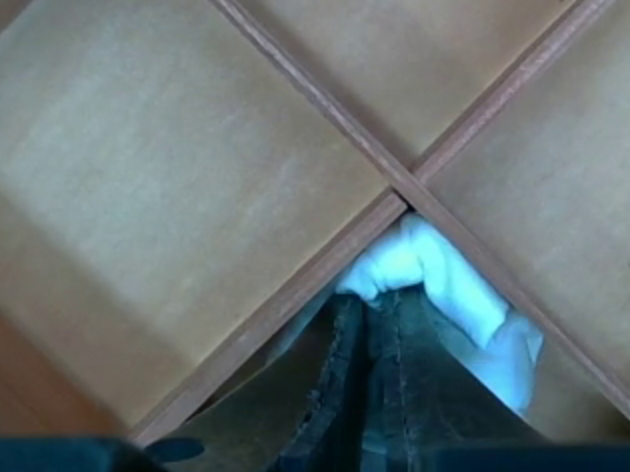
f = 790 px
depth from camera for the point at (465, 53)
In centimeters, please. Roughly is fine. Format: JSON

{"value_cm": 16}

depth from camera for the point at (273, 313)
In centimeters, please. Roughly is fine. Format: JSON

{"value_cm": 13}

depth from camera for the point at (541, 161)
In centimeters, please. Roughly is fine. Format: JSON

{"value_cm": 16}

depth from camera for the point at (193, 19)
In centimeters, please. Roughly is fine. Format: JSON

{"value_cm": 17}

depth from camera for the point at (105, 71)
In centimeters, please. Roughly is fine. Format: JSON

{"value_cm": 17}

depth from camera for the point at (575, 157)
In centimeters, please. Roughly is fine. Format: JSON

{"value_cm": 16}

